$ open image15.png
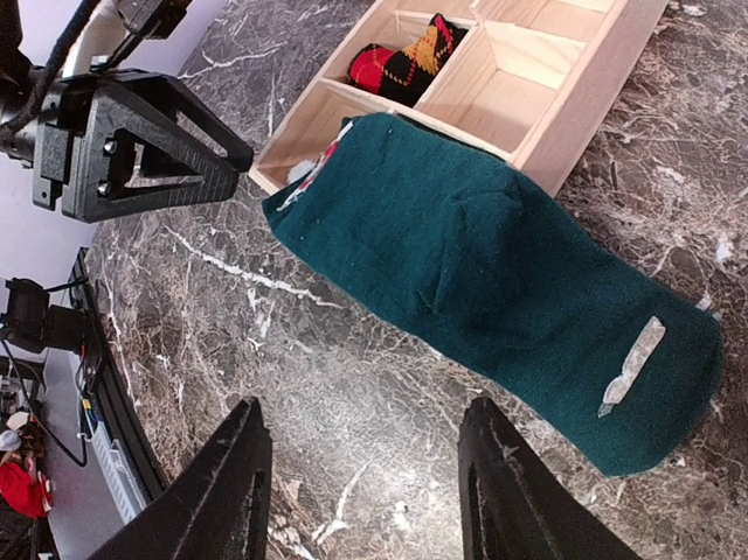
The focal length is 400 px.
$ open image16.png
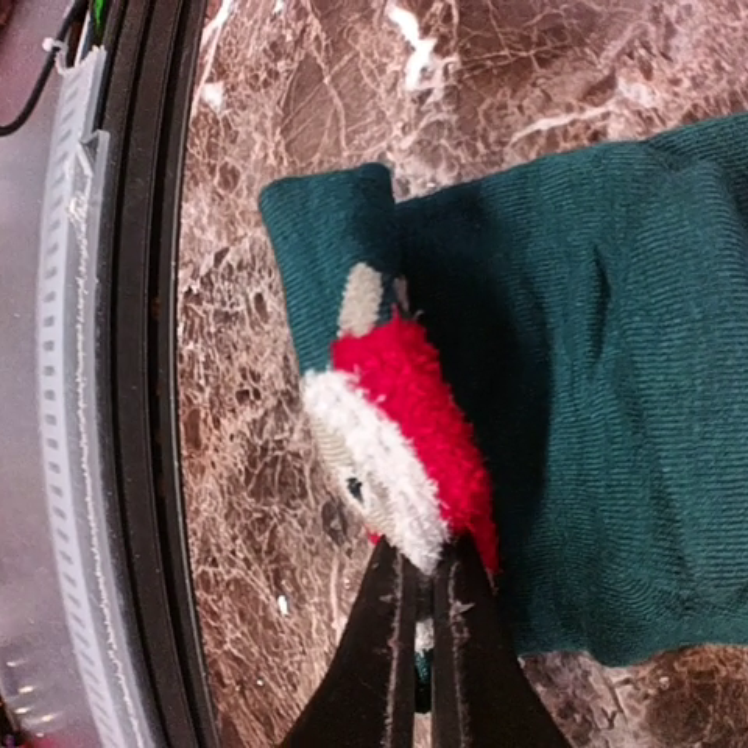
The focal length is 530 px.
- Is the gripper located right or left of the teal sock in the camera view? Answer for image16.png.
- left
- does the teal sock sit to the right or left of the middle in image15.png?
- right
